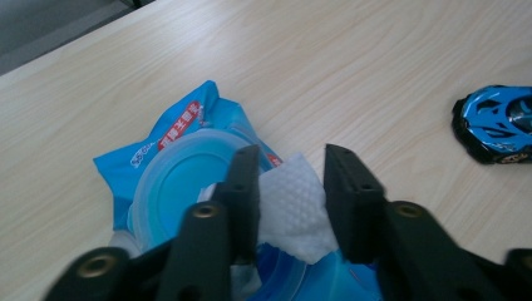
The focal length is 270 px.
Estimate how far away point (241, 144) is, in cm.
14.9
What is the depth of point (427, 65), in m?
0.280
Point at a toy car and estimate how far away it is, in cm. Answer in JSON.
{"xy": [498, 122], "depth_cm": 22.3}
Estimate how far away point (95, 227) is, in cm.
21.1
